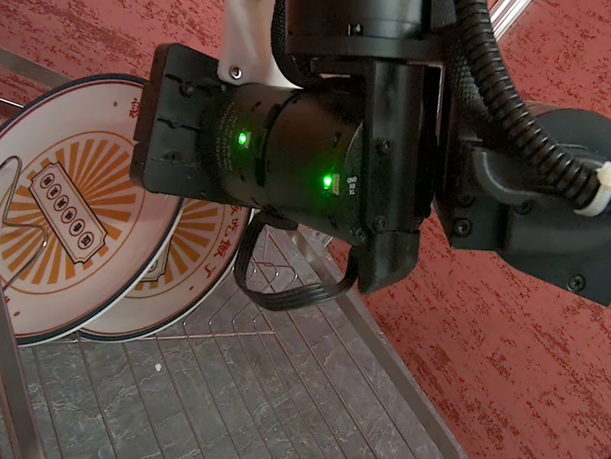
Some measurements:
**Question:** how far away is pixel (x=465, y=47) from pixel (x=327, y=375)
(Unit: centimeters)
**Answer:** It's about 48.0 cm.

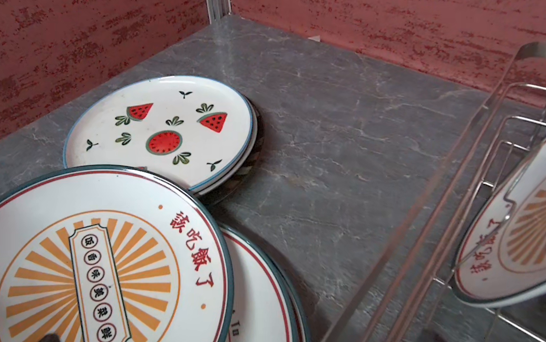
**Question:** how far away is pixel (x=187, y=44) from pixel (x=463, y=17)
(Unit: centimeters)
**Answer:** It's about 41.4 cm.

